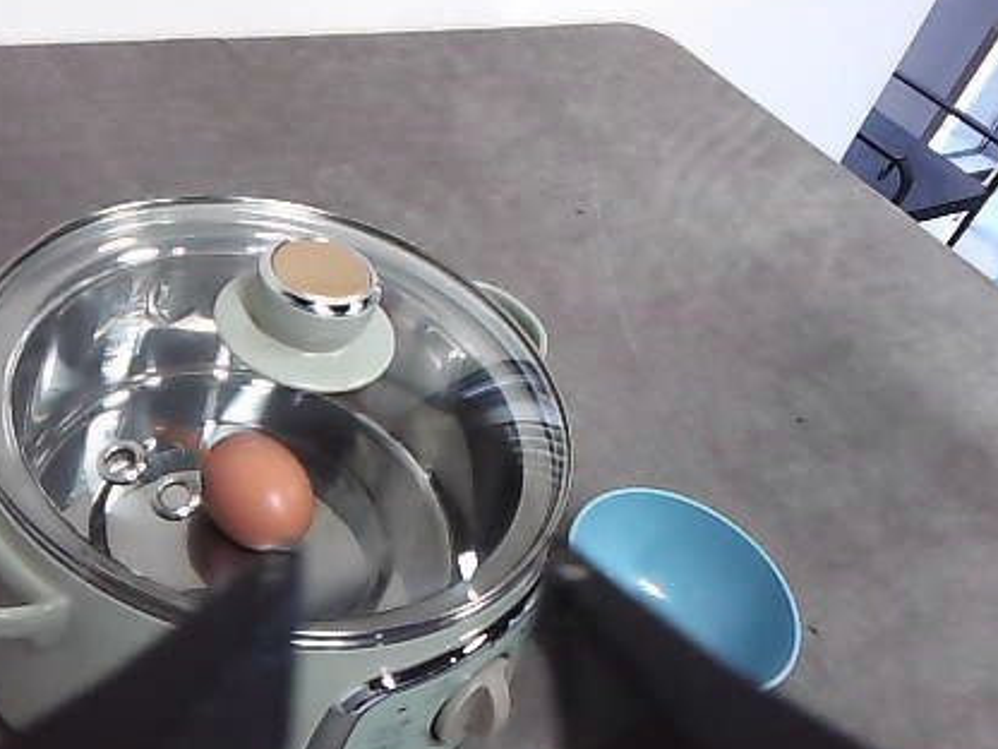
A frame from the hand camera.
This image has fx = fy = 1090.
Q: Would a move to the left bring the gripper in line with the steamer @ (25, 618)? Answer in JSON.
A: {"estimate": true}
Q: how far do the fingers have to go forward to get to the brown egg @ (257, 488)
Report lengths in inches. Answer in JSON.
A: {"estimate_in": 11.7}
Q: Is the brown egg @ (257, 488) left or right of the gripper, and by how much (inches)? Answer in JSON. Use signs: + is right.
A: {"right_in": -2.8}
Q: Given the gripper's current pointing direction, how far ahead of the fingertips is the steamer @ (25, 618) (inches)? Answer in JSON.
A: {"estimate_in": 7.1}
